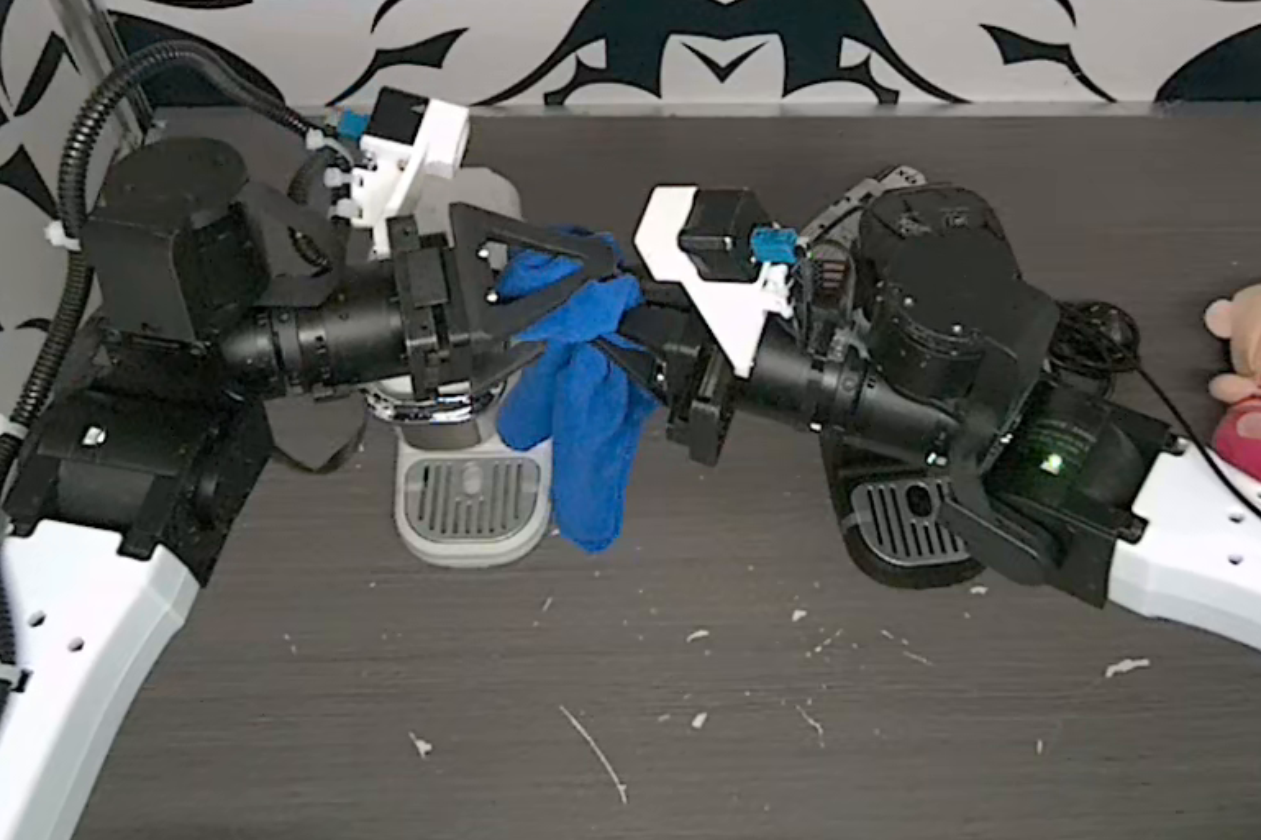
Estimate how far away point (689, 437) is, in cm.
53.9
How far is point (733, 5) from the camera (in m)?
1.167
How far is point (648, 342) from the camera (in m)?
0.557
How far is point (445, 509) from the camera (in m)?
0.933
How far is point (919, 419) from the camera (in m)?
0.531
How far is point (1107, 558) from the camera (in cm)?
51.0
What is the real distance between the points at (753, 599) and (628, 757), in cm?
14.3
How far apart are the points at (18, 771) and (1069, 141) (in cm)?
105.8
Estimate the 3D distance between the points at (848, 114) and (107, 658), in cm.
92.9
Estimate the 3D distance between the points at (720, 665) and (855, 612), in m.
0.106
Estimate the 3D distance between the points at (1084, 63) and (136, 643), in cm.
103.1
